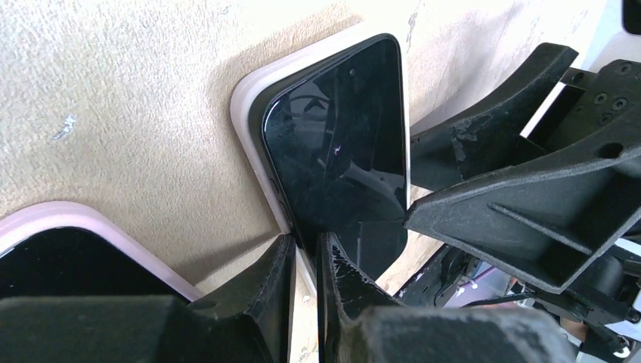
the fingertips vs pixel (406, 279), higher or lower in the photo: higher
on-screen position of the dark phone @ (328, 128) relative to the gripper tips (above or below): above
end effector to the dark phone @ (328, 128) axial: 0.7 inches
